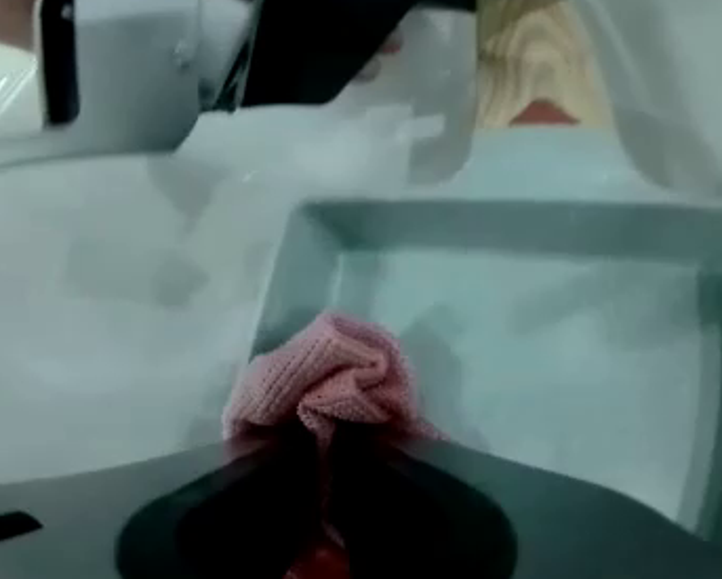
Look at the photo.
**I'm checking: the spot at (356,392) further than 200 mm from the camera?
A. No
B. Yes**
A

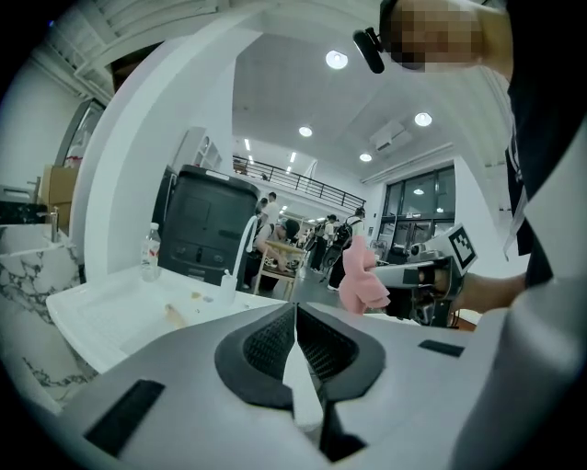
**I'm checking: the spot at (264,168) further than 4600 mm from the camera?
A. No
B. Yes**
B

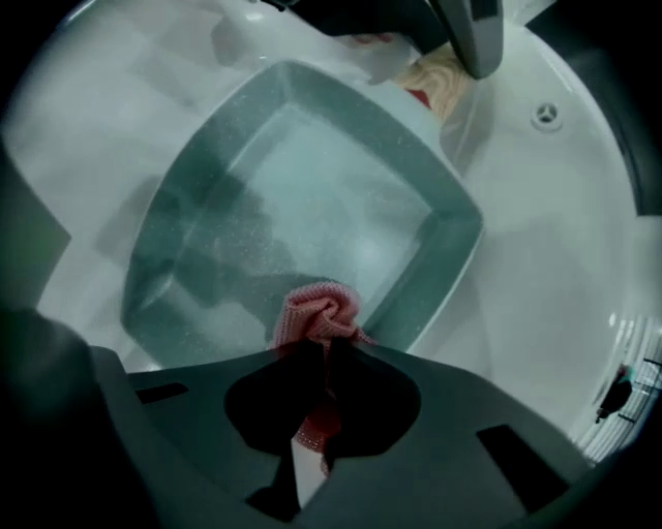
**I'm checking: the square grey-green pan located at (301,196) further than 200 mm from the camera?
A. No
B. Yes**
A

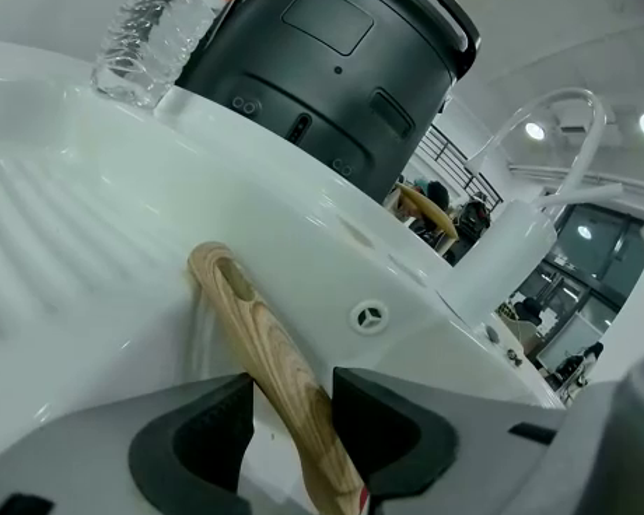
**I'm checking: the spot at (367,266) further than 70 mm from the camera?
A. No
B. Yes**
B

